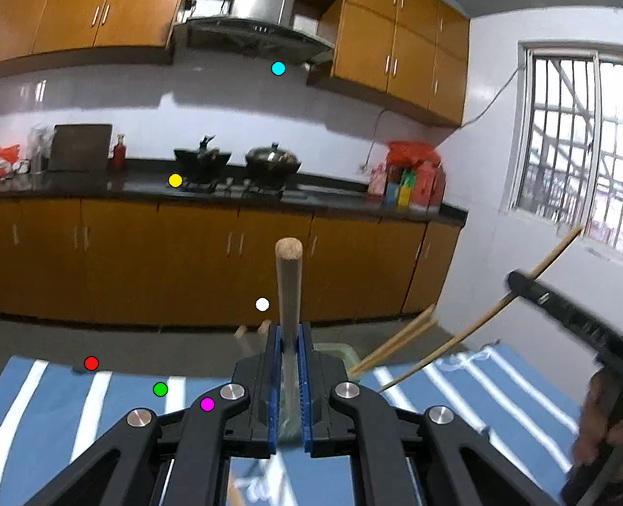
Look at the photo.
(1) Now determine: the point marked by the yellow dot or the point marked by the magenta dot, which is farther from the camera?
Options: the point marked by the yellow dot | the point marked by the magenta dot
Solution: the point marked by the yellow dot
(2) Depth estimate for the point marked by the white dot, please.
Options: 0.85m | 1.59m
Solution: 1.59m
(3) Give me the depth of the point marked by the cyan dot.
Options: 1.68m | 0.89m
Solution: 1.68m
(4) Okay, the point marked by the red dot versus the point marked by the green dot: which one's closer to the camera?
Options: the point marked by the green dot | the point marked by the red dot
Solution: the point marked by the green dot
